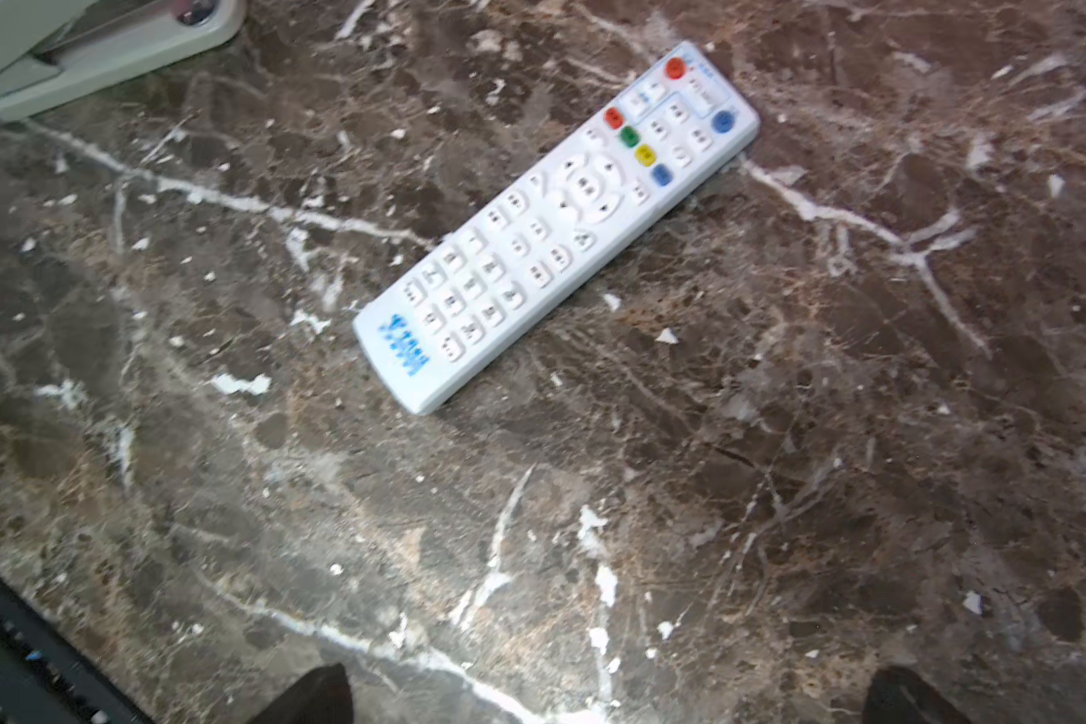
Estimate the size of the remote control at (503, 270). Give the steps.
Real size ≈ 18.4 cm
Edges: (379, 376), (726, 81)
Size in the image = √((726 − 379)² + (376 − 81)²) = 455 px
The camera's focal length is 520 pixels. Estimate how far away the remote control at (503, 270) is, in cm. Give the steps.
Distance from the camera = focal length × real size / size in the image = 520 × 18.4 / 455 = 21.0 cm
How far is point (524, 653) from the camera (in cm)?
21.4
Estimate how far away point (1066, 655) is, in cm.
18.7
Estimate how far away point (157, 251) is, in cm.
26.2
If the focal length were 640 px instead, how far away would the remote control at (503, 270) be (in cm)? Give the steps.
Distance from the camera = focal length × real size / size in the image = 640 × 18.4 / 455 = 25.9 cm
